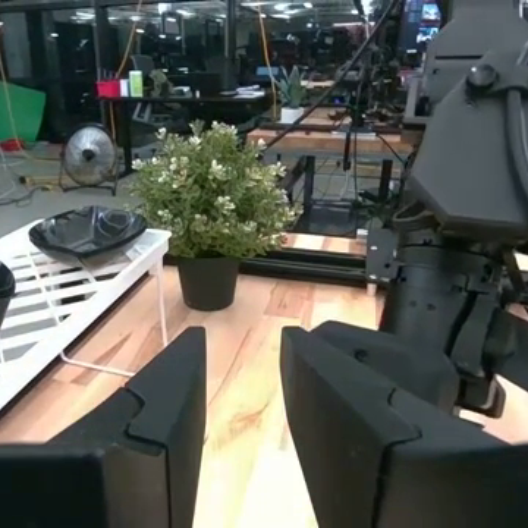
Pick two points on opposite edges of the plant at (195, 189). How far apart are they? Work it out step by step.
Physical size ≈ 16.6 cm
Opposite edges: (132, 189), (280, 189)
Size in the image = 280 − 132 = 148 px
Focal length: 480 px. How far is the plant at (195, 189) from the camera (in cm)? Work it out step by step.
Depth = focal length × physical size ÷ size in the image = 480 × 16.6 ÷ 148 = 53.8 cm
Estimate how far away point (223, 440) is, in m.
0.40
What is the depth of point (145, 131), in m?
4.60
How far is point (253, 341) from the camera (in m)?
0.53
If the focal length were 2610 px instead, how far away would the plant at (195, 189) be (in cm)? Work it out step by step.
Depth = focal length × physical size ÷ size in the image = 2610 × 16.6 ÷ 148 = 292.7 cm
